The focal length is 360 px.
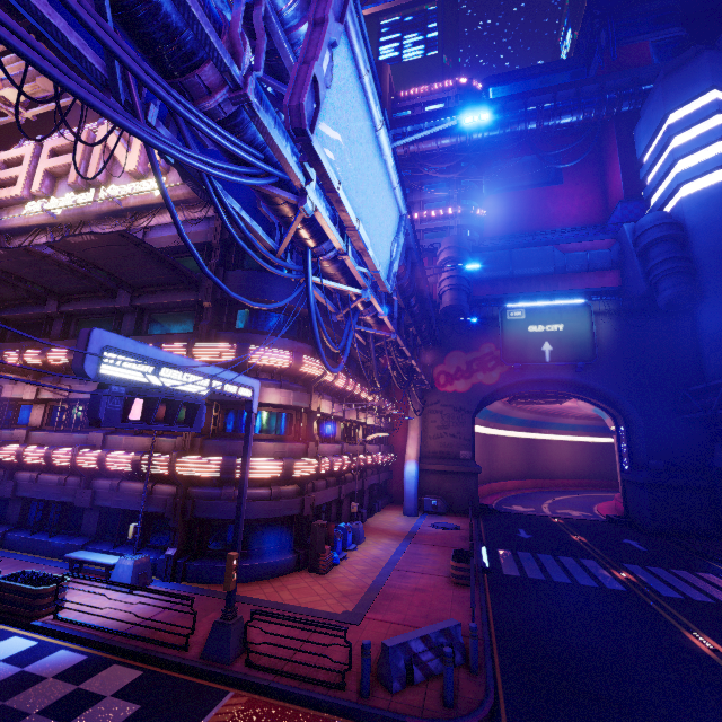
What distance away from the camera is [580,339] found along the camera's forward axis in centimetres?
3127

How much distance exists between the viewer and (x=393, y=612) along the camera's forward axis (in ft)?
40.1

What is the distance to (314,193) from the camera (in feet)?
26.9

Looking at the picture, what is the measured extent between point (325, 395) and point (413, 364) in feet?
22.9

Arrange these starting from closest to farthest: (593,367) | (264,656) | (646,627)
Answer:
(264,656), (646,627), (593,367)

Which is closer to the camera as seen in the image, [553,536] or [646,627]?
[646,627]

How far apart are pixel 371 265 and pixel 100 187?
1762 centimetres

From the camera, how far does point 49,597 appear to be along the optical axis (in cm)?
1098

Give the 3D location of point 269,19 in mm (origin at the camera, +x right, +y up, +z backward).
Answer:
(-1666, 6185, -6543)

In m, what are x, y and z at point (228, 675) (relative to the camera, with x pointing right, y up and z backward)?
(-3.16, -7.48, -8.59)

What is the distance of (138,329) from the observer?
18.1 meters

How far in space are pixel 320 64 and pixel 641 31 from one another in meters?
61.2

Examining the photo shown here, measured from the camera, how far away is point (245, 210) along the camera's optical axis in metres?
9.57

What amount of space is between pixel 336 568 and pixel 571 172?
174 feet

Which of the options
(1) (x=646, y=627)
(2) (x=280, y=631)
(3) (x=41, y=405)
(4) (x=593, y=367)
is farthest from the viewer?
(4) (x=593, y=367)

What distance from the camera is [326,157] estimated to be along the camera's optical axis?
269 inches

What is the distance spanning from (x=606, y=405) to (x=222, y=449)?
32895 millimetres

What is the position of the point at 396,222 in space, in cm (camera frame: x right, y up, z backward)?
(122, 473, -1236)

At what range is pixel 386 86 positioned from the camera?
4928 cm

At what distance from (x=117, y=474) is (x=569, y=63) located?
6965 cm

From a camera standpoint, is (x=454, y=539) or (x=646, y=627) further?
(x=454, y=539)

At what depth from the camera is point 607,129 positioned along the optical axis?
4316 cm

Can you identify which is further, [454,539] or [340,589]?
[454,539]
